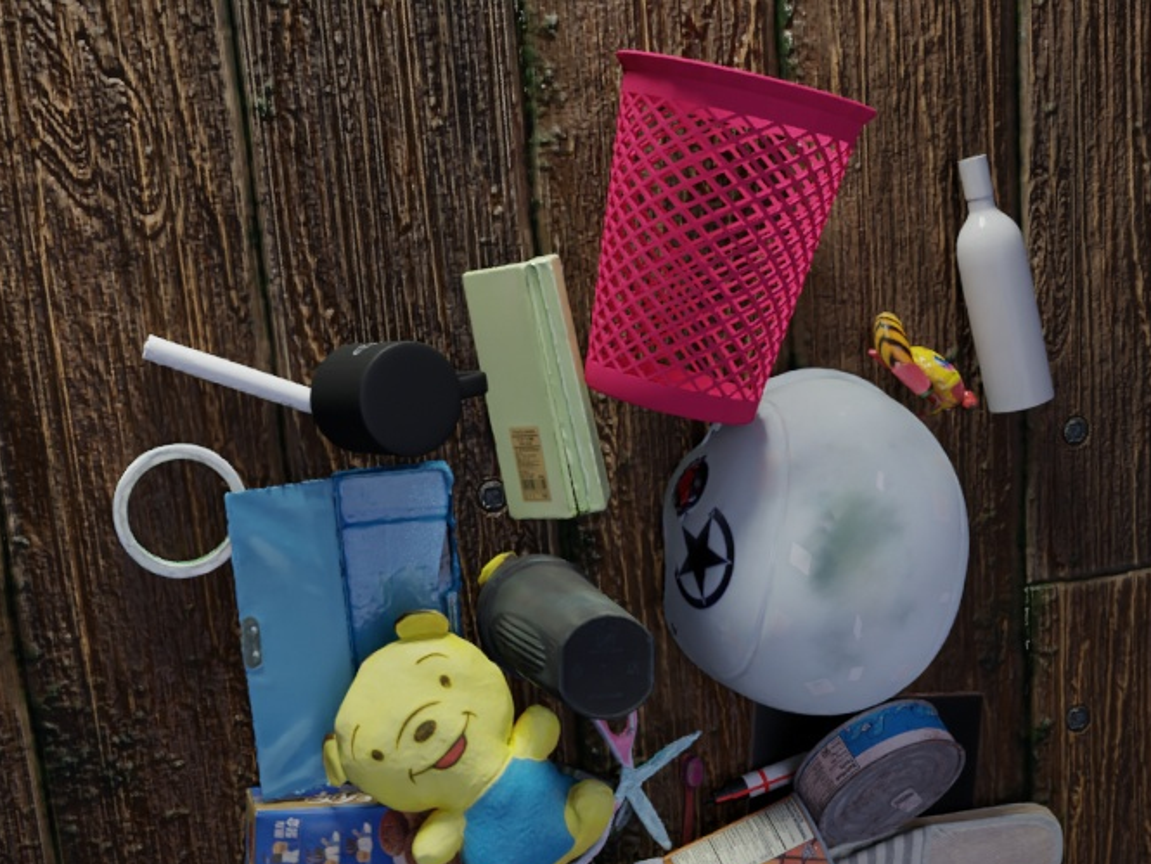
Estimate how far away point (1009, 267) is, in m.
1.22
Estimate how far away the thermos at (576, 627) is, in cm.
111.8
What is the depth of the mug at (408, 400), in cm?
111.6
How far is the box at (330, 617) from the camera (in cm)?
116.6
